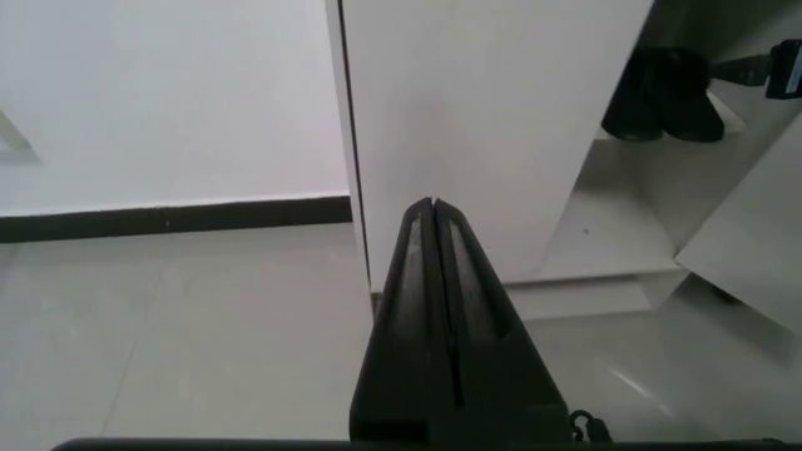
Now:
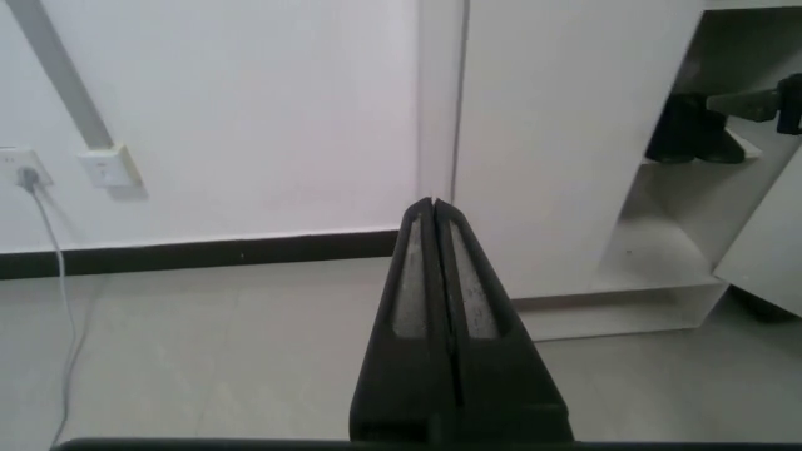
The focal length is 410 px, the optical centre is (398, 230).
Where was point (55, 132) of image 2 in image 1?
out of view
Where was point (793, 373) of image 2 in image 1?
[752, 362]
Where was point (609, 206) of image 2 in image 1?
[551, 191]
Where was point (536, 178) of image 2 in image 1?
[455, 161]
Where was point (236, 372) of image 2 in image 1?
[150, 356]
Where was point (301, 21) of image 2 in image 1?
out of view
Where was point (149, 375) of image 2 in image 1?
[57, 359]
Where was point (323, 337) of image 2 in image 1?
[248, 318]
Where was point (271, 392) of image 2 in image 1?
[186, 379]
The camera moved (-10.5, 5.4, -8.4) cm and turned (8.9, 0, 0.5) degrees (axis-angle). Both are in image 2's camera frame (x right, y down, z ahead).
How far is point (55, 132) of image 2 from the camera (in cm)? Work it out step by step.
In image 1: out of view, so can't triangulate
Estimated depth: about 61.6 cm
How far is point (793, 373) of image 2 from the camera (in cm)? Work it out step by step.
In image 1: (752, 362)
Lens distortion: small
With the camera's turn undone = (752, 362) rotated by (-8.9, 0, -0.5) degrees = (777, 433)
Disparity in y = 433 - 373 = 60 px
Pixels from centre = 433 - 230 = 203 px
Depth = (focal length * move down - pixels from centre * move ahead) / disparity = (410 * 5.4 - 203 * (-8.4)) / 60 = (2214 - (-1705.2)) / 60 = 3919.2 / 60 = 65.3 cm
